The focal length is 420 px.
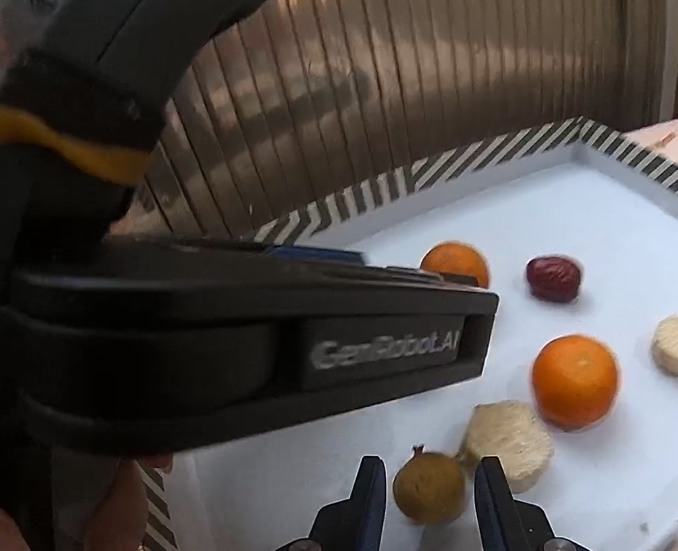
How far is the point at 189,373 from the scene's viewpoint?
0.134 ft

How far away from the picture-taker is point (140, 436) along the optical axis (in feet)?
0.129

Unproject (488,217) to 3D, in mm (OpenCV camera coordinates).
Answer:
(88, -37, 242)

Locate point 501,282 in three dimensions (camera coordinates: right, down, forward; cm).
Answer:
(8.0, 0.2, 19.6)

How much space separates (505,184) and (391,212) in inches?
3.36

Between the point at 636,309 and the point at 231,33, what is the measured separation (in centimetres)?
33.6

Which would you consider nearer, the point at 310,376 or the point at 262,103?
the point at 310,376

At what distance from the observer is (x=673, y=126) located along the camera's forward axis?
0.323m

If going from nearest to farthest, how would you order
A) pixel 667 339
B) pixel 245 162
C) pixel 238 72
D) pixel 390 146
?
pixel 667 339 < pixel 238 72 < pixel 245 162 < pixel 390 146

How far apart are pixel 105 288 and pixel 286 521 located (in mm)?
132

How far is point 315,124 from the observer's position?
1.178ft

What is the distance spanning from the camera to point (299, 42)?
0.315m

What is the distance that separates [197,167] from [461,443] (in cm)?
30.1

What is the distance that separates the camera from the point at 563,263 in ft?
0.559

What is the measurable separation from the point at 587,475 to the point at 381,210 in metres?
0.182

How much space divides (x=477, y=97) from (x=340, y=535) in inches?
17.36

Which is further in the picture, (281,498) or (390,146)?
(390,146)

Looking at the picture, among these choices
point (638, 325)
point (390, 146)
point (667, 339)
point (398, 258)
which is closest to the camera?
point (667, 339)

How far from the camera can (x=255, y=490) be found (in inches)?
5.80

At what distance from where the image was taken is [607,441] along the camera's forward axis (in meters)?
0.119

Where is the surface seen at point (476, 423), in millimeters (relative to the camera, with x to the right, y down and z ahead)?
(44, 48, 125)

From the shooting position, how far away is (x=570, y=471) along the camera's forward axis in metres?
0.116

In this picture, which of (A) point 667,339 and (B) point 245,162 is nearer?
(A) point 667,339
